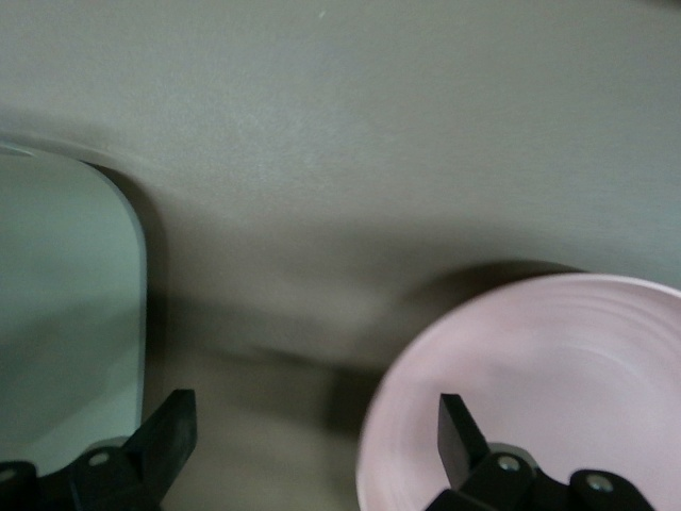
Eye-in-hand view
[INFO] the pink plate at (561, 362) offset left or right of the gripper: Right by 5 in
